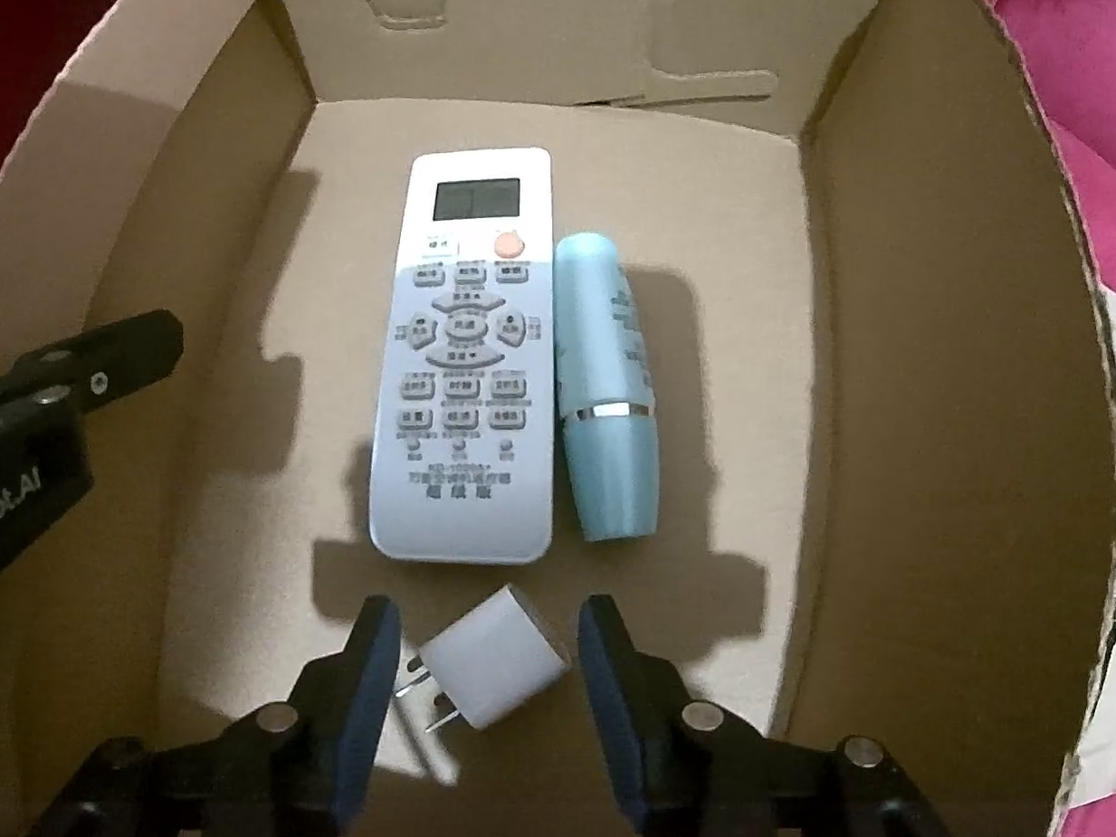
How wide must the gripper open to fit around the pale blue tube in metres? Answer: approximately 0.024 m
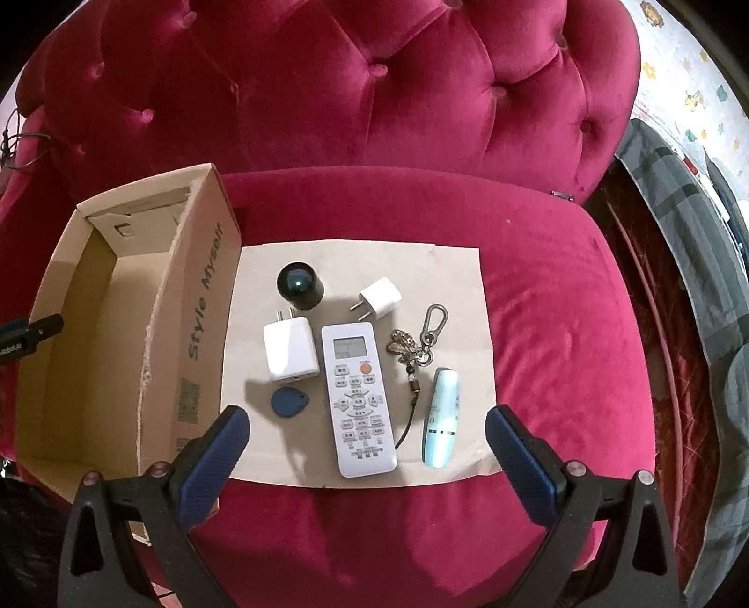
How wide must the gripper open to fit around the remote located at (363,429) in metres? Answer: approximately 0.046 m
